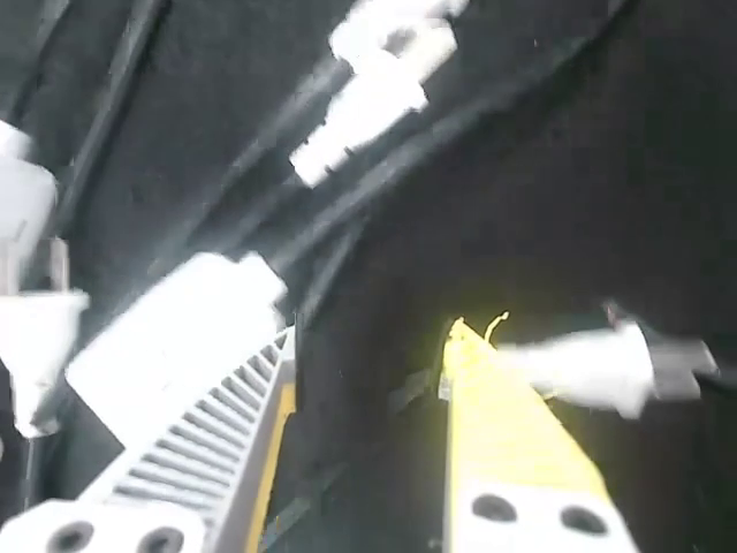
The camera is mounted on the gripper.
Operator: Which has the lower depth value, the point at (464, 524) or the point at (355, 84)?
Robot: point at (464, 524)
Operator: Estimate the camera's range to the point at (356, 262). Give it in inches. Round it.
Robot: 6
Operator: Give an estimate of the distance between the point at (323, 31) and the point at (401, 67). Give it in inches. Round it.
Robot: 1
